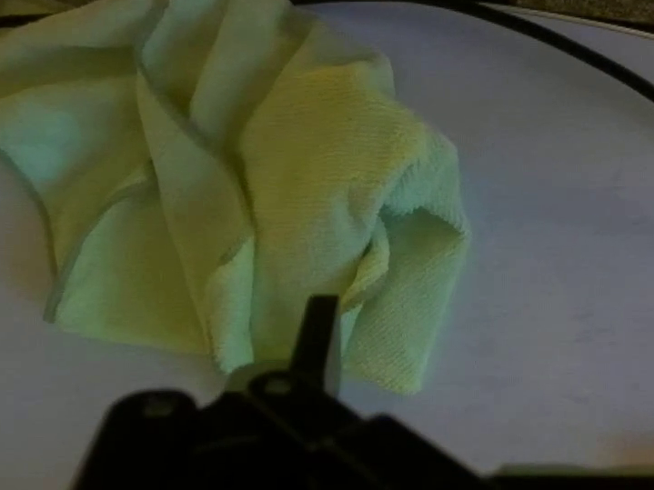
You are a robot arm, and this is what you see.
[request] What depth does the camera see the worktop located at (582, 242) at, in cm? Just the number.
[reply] 29.4
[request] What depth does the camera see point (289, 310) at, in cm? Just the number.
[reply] 32.2
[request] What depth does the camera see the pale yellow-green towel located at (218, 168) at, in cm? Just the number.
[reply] 32.4
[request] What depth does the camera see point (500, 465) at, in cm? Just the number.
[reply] 31.2
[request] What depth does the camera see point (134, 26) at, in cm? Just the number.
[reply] 33.6
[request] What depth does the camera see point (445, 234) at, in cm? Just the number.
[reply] 31.1
